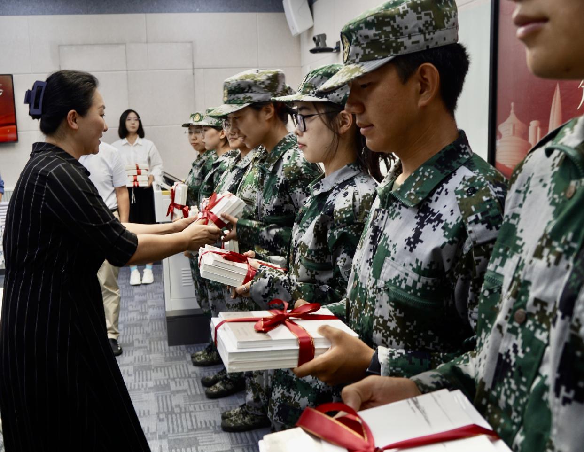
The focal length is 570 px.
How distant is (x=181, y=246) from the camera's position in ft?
7.07

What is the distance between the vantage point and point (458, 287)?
107 cm

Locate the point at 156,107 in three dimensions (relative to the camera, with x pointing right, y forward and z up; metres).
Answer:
(-1.70, 7.15, 1.49)

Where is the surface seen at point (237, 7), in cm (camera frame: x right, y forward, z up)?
(-69, 718, 276)

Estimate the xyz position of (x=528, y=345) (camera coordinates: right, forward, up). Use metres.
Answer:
(0.29, 0.69, -0.15)

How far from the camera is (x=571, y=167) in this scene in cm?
67

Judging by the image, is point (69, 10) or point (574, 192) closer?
point (574, 192)

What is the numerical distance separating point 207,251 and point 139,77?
5.54 meters

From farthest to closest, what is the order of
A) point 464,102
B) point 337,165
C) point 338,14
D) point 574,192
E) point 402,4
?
point 338,14 → point 464,102 → point 337,165 → point 402,4 → point 574,192

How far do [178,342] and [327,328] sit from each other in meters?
3.37

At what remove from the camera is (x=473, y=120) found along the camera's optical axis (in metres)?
2.69

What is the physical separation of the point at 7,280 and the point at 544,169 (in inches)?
64.0

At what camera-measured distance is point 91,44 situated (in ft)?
22.7

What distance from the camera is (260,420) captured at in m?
3.00

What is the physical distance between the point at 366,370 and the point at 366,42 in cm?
67

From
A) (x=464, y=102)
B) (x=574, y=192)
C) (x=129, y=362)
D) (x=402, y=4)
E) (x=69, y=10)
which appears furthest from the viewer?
(x=69, y=10)

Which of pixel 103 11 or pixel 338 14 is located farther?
pixel 103 11

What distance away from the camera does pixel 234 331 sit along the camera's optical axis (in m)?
1.19

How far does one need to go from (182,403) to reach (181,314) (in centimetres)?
103

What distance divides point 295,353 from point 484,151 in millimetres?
1825

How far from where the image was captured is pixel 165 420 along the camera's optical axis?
3109 millimetres

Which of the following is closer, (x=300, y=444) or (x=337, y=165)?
(x=300, y=444)

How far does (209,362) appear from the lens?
3.87 m
